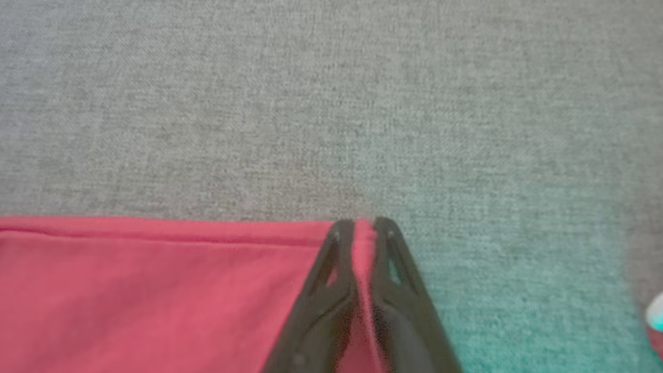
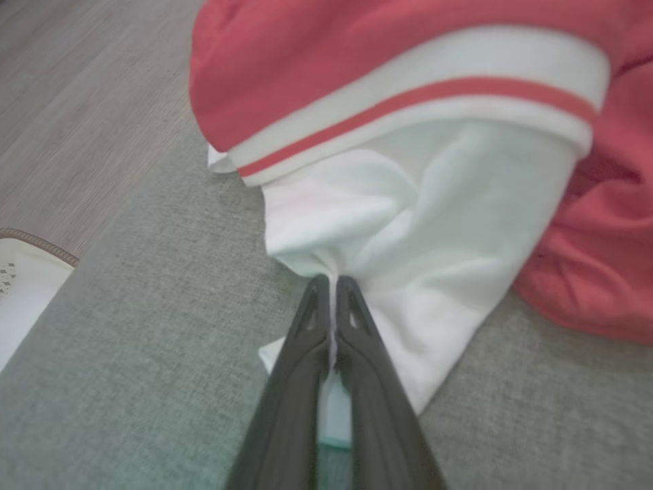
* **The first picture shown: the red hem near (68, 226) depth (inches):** 4.3
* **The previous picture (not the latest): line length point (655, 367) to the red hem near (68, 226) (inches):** 5.6
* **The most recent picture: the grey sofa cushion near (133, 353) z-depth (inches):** 4.2
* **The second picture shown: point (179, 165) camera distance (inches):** 5.8
